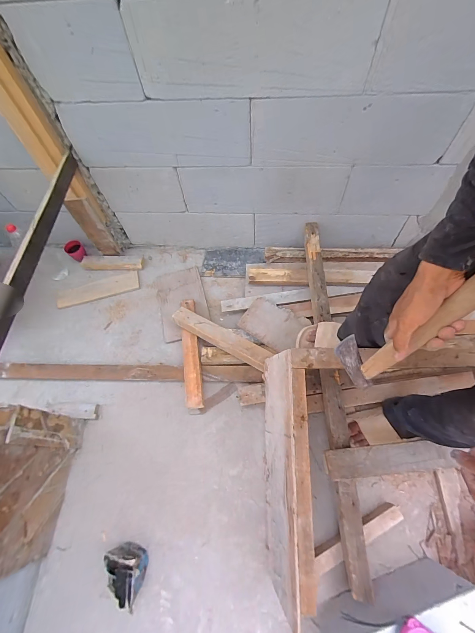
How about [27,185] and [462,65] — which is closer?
[462,65]

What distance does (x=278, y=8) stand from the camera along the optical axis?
621 mm

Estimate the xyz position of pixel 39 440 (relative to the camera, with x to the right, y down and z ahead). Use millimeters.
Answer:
(-573, 361, 795)

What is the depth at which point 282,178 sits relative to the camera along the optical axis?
0.982 metres

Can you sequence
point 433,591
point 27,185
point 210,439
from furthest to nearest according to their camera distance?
point 27,185 > point 210,439 > point 433,591

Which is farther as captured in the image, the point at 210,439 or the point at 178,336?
the point at 178,336

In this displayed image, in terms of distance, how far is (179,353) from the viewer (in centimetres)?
109.8

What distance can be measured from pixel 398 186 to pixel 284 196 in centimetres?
39.3

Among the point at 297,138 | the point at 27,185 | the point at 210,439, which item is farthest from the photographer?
the point at 27,185

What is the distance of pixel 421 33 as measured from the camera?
61.4cm

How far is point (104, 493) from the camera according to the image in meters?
0.915

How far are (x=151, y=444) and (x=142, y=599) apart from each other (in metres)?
0.401

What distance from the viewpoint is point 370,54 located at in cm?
65.5

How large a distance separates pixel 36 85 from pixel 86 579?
4.844 feet

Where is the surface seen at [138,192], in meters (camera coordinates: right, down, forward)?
(-0.400, -0.503, 1.111)

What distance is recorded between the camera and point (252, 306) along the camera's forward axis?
111.5 centimetres

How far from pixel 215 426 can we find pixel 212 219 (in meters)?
0.838

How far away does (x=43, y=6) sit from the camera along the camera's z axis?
0.675 meters

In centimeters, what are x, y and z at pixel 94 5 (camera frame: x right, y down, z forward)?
(-34.4, -74.9, 66.2)

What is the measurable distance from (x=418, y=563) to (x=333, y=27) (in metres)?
1.389

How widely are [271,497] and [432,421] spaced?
49.5cm

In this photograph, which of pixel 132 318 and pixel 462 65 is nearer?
pixel 462 65

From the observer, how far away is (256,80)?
2.439 feet
